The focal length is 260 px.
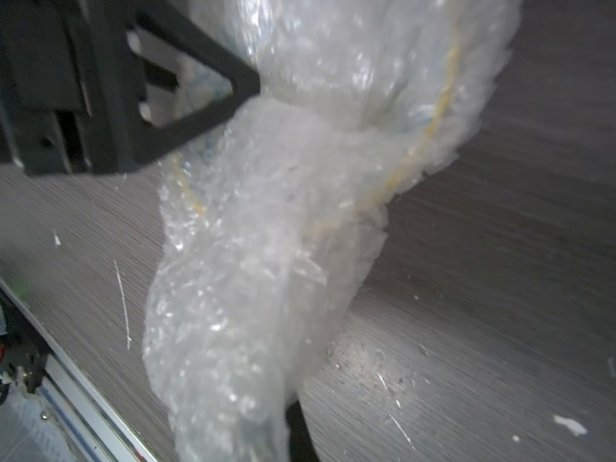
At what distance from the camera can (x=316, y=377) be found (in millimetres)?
168

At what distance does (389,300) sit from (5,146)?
0.182 meters

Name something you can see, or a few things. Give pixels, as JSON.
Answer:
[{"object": "bowl", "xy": [405, 161]}]

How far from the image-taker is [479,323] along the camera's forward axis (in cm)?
14.0

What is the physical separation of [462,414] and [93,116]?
0.676 feet

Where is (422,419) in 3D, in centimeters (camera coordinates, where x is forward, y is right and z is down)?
(14.9, 6.1, 9.6)

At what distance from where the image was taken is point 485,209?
0.449 feet

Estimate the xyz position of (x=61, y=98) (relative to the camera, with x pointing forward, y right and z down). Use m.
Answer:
(0.073, -0.078, -0.039)

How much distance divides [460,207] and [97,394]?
34.9 centimetres

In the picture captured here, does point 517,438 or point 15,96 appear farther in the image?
point 517,438

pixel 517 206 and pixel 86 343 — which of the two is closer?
pixel 517 206

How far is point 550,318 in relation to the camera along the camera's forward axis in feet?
0.431

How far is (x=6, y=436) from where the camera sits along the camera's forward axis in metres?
0.299

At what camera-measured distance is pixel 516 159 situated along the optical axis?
132mm

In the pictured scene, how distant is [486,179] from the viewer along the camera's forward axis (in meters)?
0.136

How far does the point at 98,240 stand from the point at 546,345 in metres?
0.332

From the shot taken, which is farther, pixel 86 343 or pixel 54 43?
pixel 86 343

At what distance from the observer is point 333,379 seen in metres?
0.165
